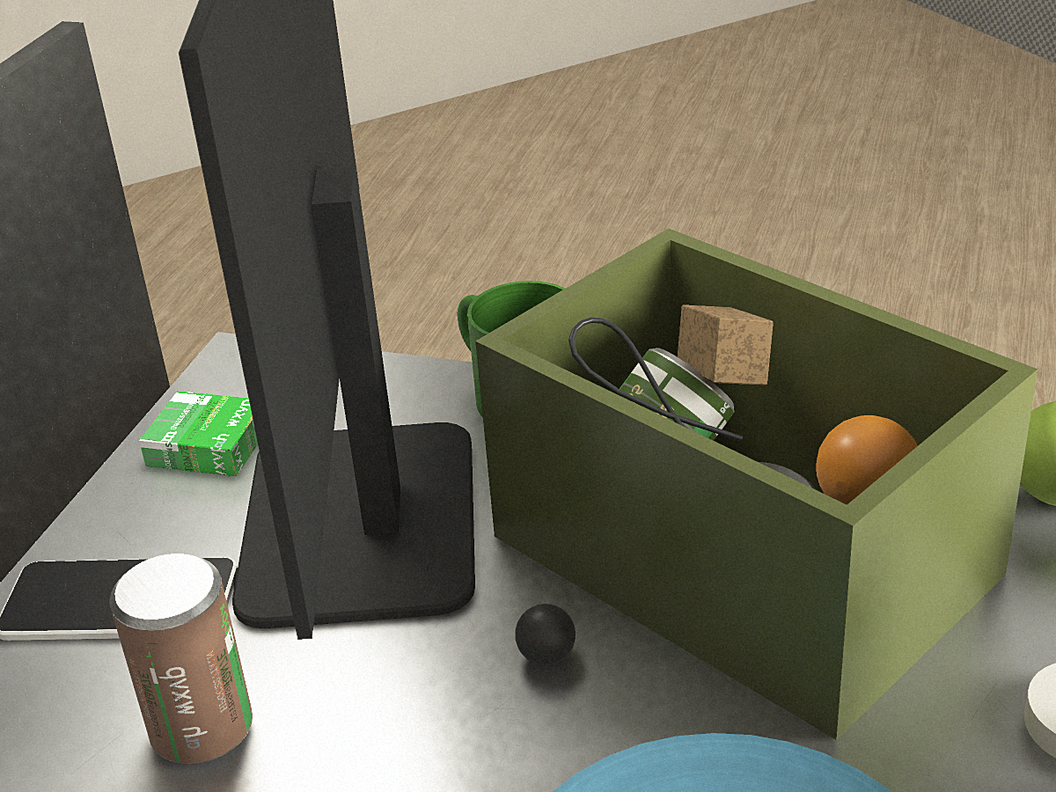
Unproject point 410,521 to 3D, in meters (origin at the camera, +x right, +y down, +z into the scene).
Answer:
(-0.087, 0.092, 1.109)

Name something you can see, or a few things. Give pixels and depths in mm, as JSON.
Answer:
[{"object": "monitor", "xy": [315, 339], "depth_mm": 928}, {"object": "box", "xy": [725, 344], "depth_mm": 993}]

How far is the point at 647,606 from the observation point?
100.4 cm

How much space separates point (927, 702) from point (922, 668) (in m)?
0.030

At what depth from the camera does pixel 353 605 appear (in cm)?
103.7

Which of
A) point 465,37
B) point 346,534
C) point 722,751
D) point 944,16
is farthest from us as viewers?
point 944,16

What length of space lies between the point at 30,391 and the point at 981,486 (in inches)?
29.43

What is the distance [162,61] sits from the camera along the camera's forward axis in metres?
3.670

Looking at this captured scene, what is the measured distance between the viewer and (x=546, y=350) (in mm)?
1046

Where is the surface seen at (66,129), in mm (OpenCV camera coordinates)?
(-377, -218, 1231)

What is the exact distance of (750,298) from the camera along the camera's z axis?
1074 millimetres

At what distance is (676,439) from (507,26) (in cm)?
334.4

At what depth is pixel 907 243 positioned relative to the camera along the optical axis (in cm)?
329.7

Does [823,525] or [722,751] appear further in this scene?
[722,751]

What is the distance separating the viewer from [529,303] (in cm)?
124.2

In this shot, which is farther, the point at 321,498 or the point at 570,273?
the point at 570,273

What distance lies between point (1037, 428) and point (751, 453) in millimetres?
209

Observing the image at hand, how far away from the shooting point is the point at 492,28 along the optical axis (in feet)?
13.329
